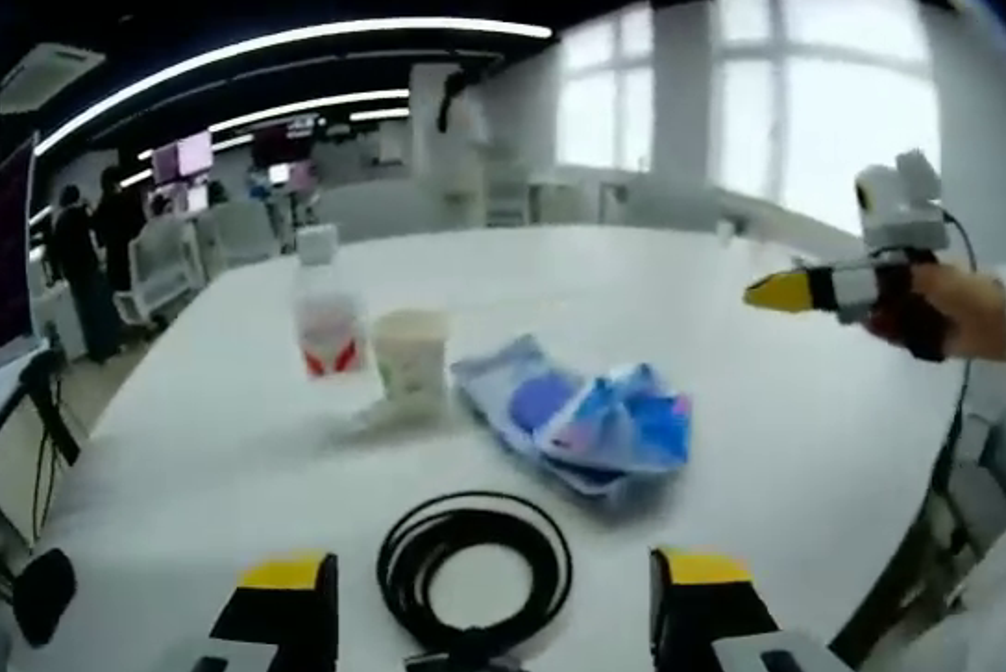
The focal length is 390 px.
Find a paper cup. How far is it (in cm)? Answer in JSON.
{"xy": [409, 336], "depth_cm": 32.2}
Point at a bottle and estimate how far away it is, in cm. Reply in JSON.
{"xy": [330, 336], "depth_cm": 28.0}
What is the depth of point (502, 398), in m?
0.36
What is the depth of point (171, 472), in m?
0.28
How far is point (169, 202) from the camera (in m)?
2.38
